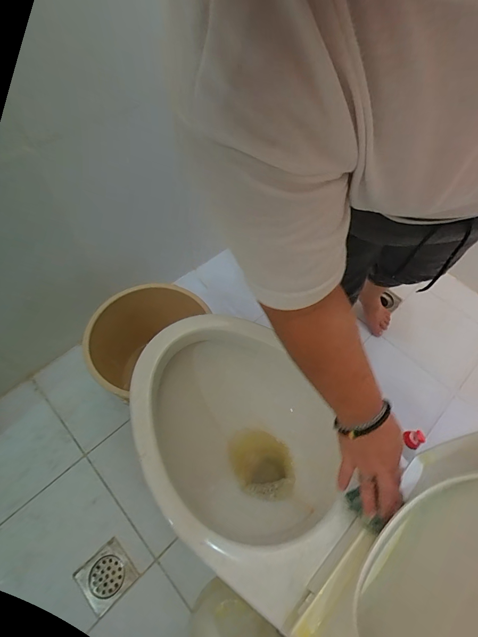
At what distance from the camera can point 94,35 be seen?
0.488 metres

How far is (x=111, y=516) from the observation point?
2.445ft

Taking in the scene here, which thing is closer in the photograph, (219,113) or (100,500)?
(219,113)

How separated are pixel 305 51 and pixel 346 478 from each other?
0.435 m

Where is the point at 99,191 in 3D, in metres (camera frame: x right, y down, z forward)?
(-0.214, -0.194, 0.491)

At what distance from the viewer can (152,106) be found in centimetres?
67.8

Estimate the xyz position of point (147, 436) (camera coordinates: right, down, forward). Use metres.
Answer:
(-0.139, 0.179, 0.485)

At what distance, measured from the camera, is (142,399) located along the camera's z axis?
514 mm

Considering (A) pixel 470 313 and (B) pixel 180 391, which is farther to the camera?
(A) pixel 470 313

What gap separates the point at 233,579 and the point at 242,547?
34 mm

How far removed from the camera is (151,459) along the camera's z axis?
46.8cm

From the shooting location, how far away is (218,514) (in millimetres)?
573

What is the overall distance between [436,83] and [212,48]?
11.1cm

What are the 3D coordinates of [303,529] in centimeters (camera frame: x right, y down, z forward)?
(9.3, 30.6, 46.4)

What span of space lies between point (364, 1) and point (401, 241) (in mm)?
308

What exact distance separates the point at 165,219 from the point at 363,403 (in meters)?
0.641

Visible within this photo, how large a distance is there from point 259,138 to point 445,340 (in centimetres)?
114.3

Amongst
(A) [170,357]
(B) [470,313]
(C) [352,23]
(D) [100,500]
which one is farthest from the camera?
(B) [470,313]

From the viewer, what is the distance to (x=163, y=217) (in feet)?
2.580

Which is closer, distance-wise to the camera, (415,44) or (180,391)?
(415,44)

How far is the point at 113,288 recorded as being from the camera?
697 millimetres

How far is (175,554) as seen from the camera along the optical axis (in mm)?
712

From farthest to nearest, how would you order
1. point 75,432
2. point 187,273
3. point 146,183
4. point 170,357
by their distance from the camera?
point 187,273, point 75,432, point 146,183, point 170,357
